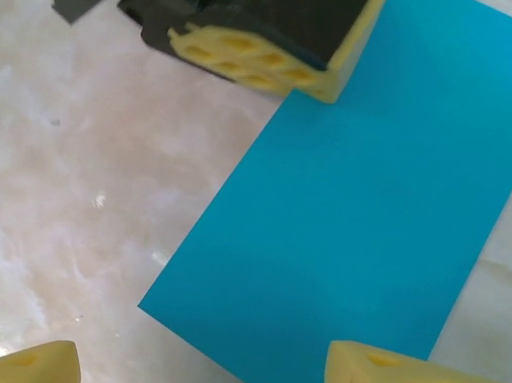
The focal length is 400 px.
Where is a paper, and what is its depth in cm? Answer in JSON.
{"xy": [353, 236], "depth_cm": 15.4}
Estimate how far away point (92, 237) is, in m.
0.171
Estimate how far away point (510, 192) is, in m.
0.157
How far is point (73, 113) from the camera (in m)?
0.191
